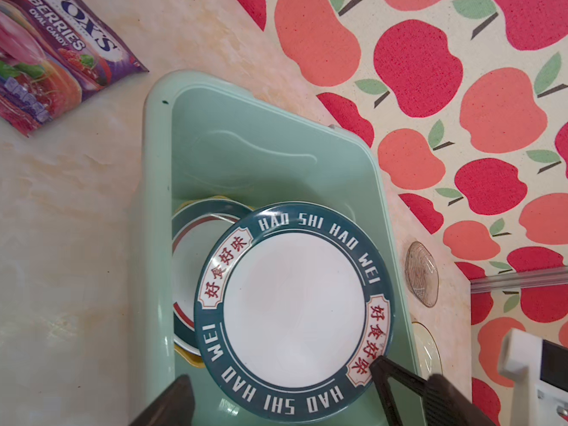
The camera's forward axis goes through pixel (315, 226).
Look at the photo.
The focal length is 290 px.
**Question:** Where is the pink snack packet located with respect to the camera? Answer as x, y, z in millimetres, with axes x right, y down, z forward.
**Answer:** (-284, -170, 268)

